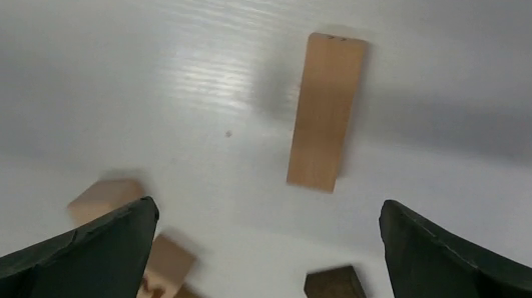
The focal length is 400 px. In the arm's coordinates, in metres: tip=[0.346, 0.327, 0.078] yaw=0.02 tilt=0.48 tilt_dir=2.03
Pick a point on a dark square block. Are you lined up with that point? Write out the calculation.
Dark square block: pixel (336, 294)
Spot straight below the gripper: (293, 153)
Offset right in the image: about 0.026 m
Offset up in the image: about -0.091 m
Image right, in the arm's axes = (cos(yaw), sin(yaw)) = (cos(0.02), sin(0.02)) = (1.000, 0.020)
Image up, in the arm's axes = (-sin(yaw), cos(yaw)) = (-0.020, 1.000)
Move = offset right * image right + offset up * image up = 0.026 * (1.000, 0.020) + (-0.091) * (-0.020, 1.000) = (0.028, -0.090) m
Target = tip + move = (0.346, 0.327) + (0.028, -0.090) = (0.374, 0.237) m
Length of the move = sqrt(0.028^2 + (-0.090)^2) = 0.094 m
Lined up (within 0.02 m)? 0.094 >= 0.02, so no
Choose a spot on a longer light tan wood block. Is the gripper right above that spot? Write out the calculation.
Longer light tan wood block: pixel (334, 62)
Spot straight below the gripper: (293, 153)
Offset right in the image: about 0.018 m
Offset up in the image: about 0.045 m
Image right, in the arm's axes = (cos(yaw), sin(yaw)) = (cos(0.02), sin(0.02)) = (1.000, 0.020)
Image up, in the arm's axes = (-sin(yaw), cos(yaw)) = (-0.020, 1.000)
Move = offset right * image right + offset up * image up = 0.018 * (1.000, 0.020) + 0.045 * (-0.020, 1.000) = (0.017, 0.045) m
Target = tip + move = (0.346, 0.327) + (0.017, 0.045) = (0.363, 0.372) m
Length of the move = sqrt(0.017^2 + 0.045^2) = 0.048 m
Lined up (within 0.02 m)? 0.048 >= 0.02, so no
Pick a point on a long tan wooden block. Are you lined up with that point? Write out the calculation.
Long tan wooden block: pixel (170, 262)
Spot straight below the gripper: (293, 153)
Offset right in the image: about -0.077 m
Offset up in the image: about -0.083 m
Image right, in the arm's axes = (cos(yaw), sin(yaw)) = (cos(0.02), sin(0.02)) = (1.000, 0.020)
Image up, in the arm's axes = (-sin(yaw), cos(yaw)) = (-0.020, 1.000)
Move = offset right * image right + offset up * image up = -0.077 * (1.000, 0.020) + (-0.083) * (-0.020, 1.000) = (-0.075, -0.085) m
Target = tip + move = (0.346, 0.327) + (-0.075, -0.085) = (0.271, 0.242) m
Length of the move = sqrt((-0.075)^2 + (-0.085)^2) = 0.113 m
Lined up (within 0.02 m)? 0.113 >= 0.02, so no
